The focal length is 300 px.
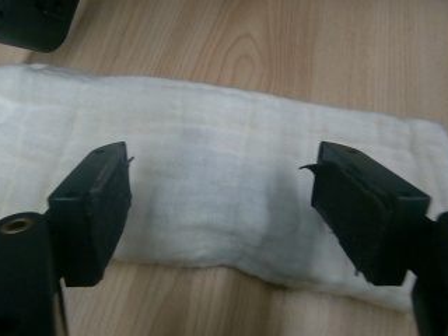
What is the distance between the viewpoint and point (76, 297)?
0.103 metres

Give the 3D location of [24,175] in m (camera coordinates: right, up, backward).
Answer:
(-0.064, -0.002, -0.092)

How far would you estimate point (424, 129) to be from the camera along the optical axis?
149mm

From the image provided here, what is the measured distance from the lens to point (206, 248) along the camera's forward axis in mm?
113

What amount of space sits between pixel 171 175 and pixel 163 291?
0.043 m

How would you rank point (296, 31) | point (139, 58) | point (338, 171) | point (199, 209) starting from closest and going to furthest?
point (338, 171), point (199, 209), point (139, 58), point (296, 31)

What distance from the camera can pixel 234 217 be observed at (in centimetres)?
11.6

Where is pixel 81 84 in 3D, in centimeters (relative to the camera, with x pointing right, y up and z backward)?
(-5.6, 3.3, -11.5)

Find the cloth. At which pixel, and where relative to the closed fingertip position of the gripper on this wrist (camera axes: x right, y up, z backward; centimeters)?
(205, 168), offset (-0.9, 0.2, -0.9)

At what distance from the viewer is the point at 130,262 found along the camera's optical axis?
110 mm

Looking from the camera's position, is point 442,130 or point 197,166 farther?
point 442,130

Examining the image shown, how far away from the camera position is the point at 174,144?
0.119 m

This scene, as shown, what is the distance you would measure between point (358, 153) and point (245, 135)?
46 millimetres

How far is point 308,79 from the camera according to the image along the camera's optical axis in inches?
6.06

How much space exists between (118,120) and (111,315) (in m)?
0.070

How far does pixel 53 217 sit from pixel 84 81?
0.079 metres

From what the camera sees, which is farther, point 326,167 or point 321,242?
point 321,242

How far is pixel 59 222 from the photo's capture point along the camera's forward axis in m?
0.058
